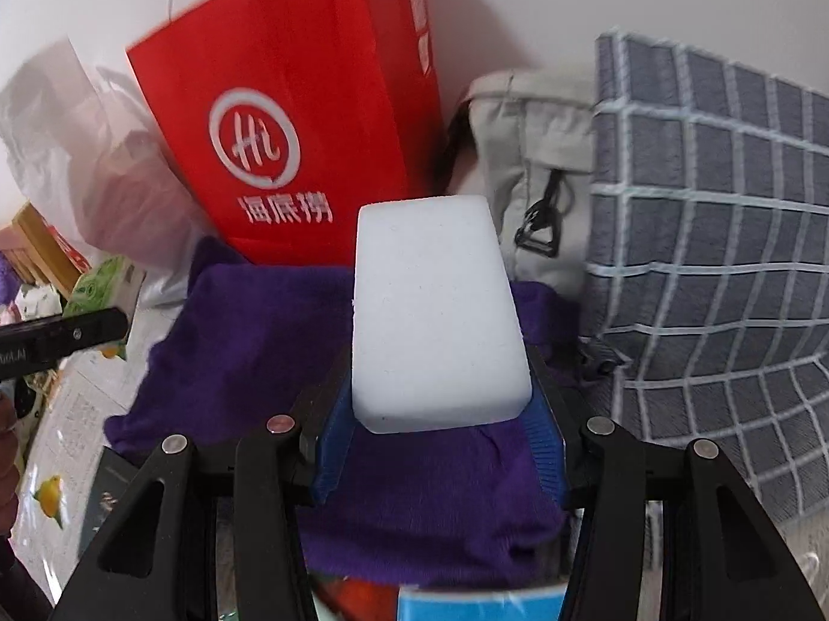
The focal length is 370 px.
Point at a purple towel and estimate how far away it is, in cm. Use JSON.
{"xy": [438, 508], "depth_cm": 19.2}
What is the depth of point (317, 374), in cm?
27.0
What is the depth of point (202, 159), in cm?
26.1
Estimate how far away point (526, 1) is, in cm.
24.9
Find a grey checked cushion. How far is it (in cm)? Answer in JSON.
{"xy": [731, 188], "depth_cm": 15.8}
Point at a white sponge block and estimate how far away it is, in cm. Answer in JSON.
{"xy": [438, 340], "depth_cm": 10.0}
